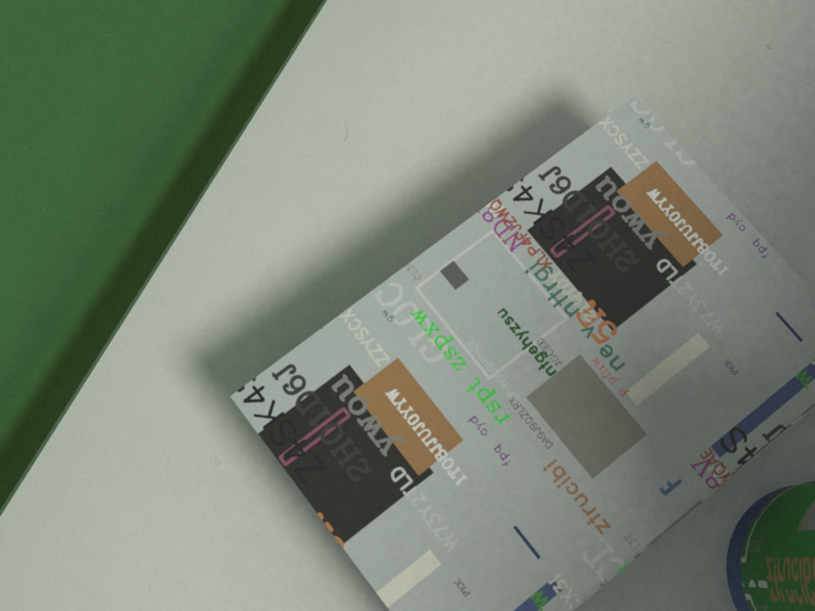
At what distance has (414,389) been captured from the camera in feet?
1.060

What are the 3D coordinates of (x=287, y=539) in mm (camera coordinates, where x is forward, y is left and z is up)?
(344, 41, -80)

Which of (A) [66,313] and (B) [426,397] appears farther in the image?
(A) [66,313]

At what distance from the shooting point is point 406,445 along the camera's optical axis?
31.8 centimetres

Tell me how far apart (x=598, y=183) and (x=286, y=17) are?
17.0 cm

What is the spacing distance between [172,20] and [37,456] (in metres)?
0.157

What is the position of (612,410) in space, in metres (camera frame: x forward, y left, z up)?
(0.322, -0.066, -0.033)

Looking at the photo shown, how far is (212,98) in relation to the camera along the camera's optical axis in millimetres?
402

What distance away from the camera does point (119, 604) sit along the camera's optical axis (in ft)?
1.109

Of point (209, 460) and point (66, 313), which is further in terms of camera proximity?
point (66, 313)

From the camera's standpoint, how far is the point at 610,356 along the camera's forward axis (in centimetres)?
32.6

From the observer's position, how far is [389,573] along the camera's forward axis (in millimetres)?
309

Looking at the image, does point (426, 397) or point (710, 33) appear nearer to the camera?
point (426, 397)

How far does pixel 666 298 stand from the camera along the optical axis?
1.088 ft

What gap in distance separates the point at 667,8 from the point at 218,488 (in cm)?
25.1

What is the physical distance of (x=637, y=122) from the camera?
34.7cm

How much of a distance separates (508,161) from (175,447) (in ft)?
0.526

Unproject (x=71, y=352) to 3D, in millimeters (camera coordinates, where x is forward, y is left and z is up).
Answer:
(395, 132, -18)

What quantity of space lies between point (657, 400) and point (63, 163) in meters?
0.203

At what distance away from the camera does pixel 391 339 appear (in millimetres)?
327

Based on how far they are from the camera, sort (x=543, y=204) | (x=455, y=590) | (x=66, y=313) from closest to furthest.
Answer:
(x=455, y=590) < (x=543, y=204) < (x=66, y=313)

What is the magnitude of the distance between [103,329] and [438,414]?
16.6 centimetres

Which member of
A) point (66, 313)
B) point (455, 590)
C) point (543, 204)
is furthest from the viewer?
point (66, 313)
